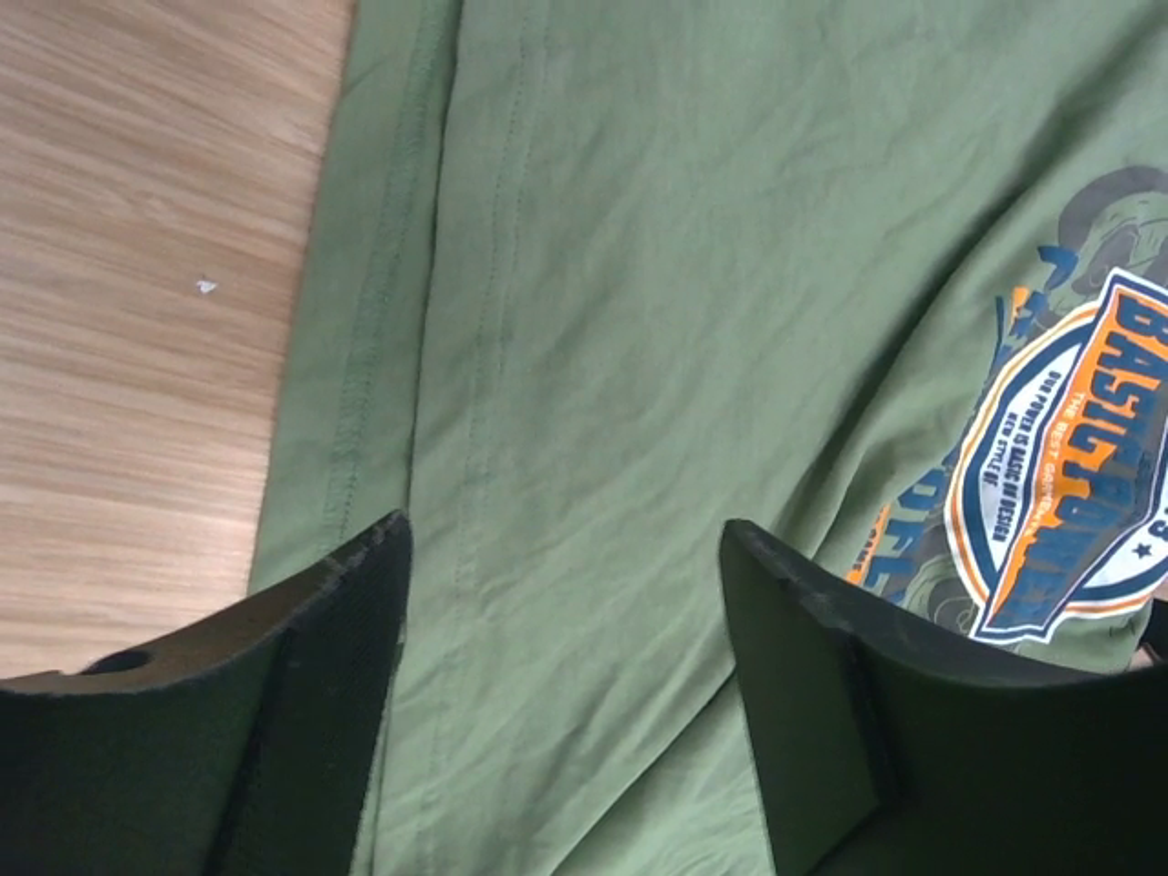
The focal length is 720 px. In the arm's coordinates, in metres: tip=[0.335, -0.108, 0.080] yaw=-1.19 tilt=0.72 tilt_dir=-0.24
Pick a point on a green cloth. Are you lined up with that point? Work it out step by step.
Green cloth: pixel (663, 269)
Spot straight below the gripper: (462, 439)
Gap right in the picture ≈ 0.065 m
Gap up in the picture ≈ 0.046 m
Picture right, in the arm's axes = (cos(yaw), sin(yaw)) = (cos(-1.19), sin(-1.19)) = (0.372, -0.928)
Picture up, in the arm's axes = (-sin(yaw), cos(yaw)) = (0.928, 0.372)
Move = gap right × picture right + gap up × picture up = 0.065 × (0.372, -0.928) + 0.046 × (0.928, 0.372) = (0.067, -0.043) m
Goal = tip + move = (0.335, -0.108) + (0.067, -0.043) = (0.402, -0.151) m
Distance to move = √(0.067² + (-0.043)²) = 0.080 m
Lined up (within 0.02 m)? 0.080 ≥ 0.02, so no
